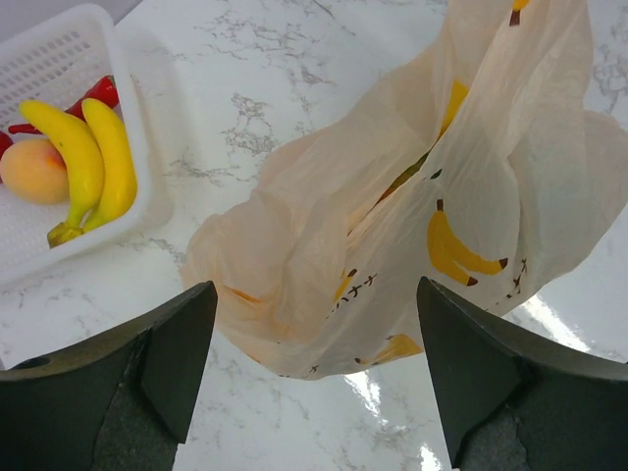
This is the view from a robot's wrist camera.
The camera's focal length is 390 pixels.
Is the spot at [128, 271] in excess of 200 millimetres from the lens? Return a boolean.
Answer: true
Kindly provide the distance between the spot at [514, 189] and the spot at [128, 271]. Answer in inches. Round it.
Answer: Best guess: 17 inches.
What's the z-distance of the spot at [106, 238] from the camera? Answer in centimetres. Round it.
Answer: Roughly 35 centimetres.
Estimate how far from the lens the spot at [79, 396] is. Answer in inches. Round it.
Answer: The depth is 3 inches.
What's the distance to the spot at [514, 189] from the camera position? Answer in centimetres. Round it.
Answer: Close to 18 centimetres.
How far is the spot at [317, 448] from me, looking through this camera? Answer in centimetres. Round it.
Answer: Roughly 38 centimetres.
